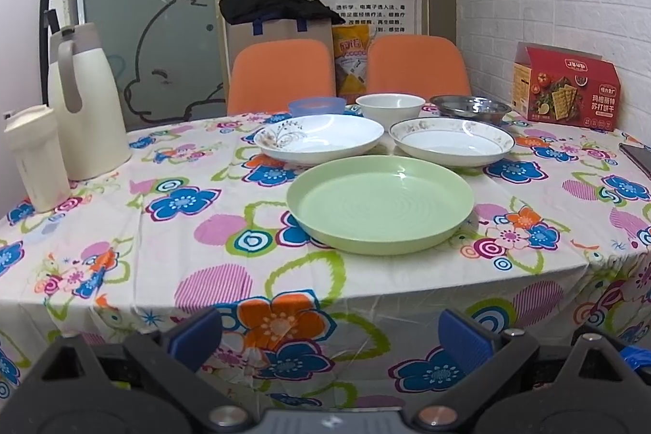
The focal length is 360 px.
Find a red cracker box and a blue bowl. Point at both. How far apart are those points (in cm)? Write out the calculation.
Red cracker box: at (559, 85), depth ≈ 57.1 cm
Blue bowl: at (325, 109), depth ≈ 55.1 cm
Difference in the image plane ≈ 47.1 cm
Depth difference = 57.1 − 55.1 = 2.0 cm
Straight-line distance = √(difference in the image plane² + depth difference²) = √(47.1² + 2.0²) = 47.1 cm
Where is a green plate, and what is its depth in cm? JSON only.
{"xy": [362, 205], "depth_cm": 35.2}
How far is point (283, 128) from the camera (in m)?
0.530
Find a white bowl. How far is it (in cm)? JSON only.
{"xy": [450, 142], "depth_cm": 49.7}
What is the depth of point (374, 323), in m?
0.254
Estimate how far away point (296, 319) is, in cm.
24.7
